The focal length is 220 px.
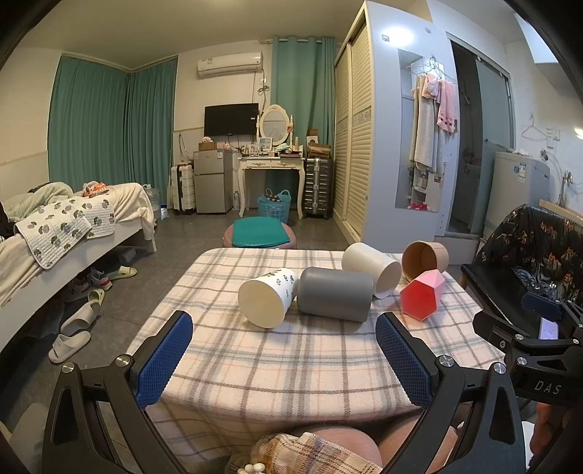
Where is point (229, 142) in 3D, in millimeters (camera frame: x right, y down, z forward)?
(-713, -1417, 2664)

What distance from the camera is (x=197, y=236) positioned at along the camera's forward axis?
205.1 cm

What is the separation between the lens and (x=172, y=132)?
267.1 cm

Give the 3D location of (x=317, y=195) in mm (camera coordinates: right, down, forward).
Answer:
(389, -613, 2489)

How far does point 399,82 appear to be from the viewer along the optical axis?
3.325 feet

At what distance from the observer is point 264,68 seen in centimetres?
223.7

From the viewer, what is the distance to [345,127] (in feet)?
6.47

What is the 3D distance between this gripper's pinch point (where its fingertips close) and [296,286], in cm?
20.4

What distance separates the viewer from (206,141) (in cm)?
240.1

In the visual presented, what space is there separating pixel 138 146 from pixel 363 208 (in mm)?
3411

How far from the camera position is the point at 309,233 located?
2.14 meters

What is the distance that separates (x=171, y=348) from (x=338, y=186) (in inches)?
100.46

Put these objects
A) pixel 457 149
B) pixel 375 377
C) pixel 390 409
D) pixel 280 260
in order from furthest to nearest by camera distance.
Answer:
1. pixel 457 149
2. pixel 280 260
3. pixel 375 377
4. pixel 390 409

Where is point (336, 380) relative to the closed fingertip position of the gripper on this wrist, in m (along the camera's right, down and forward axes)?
(0.060, 0.111, 0.086)

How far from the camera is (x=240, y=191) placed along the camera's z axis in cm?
256.8

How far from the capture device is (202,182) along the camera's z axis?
8.384ft

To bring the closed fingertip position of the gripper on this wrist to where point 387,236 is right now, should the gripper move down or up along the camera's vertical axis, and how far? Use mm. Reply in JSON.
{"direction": "up", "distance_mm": 127}

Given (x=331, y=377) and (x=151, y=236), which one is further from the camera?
(x=151, y=236)

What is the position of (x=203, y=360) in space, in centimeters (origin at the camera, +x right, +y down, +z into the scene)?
(-9.6, 13.4, 23.7)

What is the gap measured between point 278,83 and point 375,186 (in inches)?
82.13

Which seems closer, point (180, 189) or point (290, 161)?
point (290, 161)

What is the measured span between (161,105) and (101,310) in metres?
3.06

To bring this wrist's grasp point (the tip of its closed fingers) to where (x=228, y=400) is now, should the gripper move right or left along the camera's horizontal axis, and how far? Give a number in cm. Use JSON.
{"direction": "left", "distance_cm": 5.7}

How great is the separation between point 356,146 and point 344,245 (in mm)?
877

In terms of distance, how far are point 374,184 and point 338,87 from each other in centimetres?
173.6

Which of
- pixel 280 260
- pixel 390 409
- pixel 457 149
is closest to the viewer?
pixel 390 409

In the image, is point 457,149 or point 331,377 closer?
point 331,377
